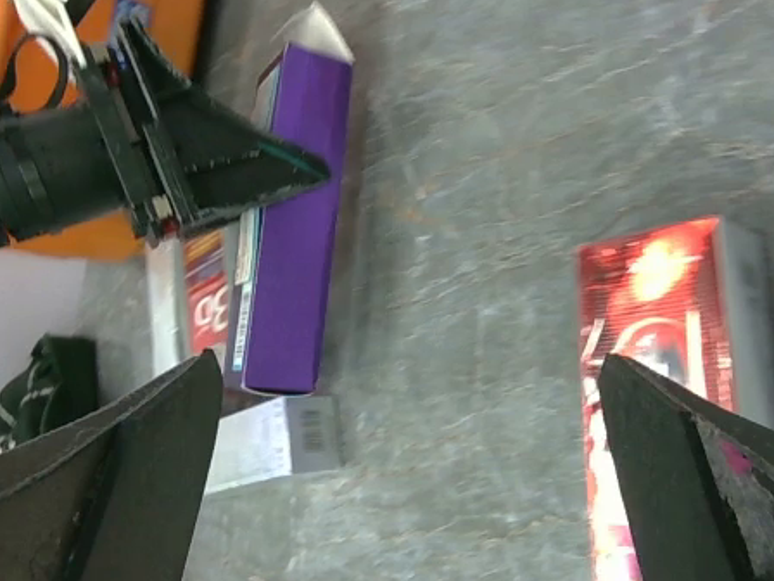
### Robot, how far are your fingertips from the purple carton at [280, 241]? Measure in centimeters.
22.5

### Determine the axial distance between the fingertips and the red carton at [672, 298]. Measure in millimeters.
60

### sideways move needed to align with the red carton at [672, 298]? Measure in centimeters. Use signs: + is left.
-8.8

